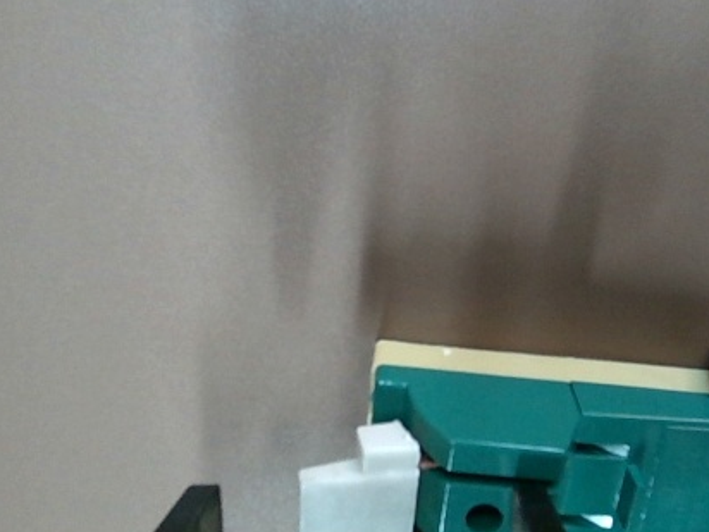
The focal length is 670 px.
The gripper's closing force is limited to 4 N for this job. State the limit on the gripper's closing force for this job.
The closing force is limited to 4 N.
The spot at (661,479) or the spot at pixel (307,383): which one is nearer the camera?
the spot at (661,479)
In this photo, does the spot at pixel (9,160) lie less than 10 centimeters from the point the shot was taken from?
no
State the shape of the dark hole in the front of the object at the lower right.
The dark hole is round.
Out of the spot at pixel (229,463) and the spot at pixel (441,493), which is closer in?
the spot at pixel (441,493)
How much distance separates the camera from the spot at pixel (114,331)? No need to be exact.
20 centimeters
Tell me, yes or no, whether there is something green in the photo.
Yes, there is something green in the photo.
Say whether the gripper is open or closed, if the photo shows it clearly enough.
The photo doesn't show the gripper clearly enough to tell whether it is open or closed.
